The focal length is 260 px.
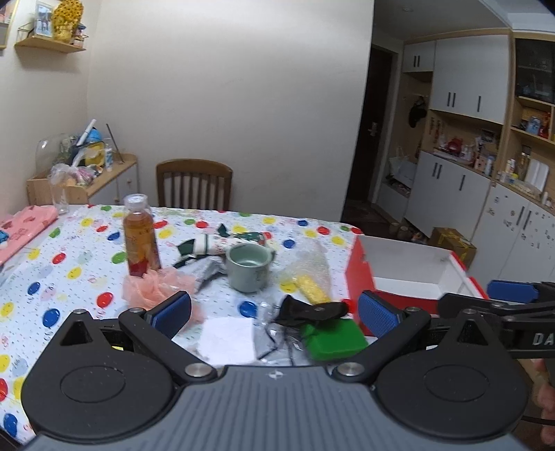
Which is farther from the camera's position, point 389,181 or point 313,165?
point 389,181

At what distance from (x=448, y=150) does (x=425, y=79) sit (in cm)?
96.0

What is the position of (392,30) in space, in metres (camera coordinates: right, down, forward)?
(1.379, -2.347, 2.121)

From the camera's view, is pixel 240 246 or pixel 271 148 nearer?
pixel 240 246

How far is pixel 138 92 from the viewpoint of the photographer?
114.1 cm

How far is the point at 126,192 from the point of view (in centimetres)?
118.8

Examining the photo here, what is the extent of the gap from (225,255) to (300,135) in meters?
1.07

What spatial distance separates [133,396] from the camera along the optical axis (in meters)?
0.04

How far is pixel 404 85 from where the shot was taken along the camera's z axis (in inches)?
102.02

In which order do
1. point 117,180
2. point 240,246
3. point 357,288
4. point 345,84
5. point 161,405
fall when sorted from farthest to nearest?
1. point 345,84
2. point 117,180
3. point 240,246
4. point 357,288
5. point 161,405

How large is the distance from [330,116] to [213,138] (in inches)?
26.68

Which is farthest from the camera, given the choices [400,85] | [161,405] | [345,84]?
[400,85]

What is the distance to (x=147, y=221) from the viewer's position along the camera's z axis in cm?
43.8

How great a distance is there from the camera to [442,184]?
6.841 feet

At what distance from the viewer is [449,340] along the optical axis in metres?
0.07

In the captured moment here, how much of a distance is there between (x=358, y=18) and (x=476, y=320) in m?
1.71

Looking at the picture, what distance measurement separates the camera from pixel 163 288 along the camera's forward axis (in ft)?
1.23

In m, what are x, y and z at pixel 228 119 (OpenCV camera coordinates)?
(-0.253, -0.611, 1.309)

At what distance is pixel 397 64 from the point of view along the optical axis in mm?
2474

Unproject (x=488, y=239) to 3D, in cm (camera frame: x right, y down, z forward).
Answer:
(168.0, 6.1, 152.7)

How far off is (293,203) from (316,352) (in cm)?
129.8

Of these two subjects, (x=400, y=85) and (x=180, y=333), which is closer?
(x=180, y=333)

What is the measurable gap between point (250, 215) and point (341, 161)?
2.972ft
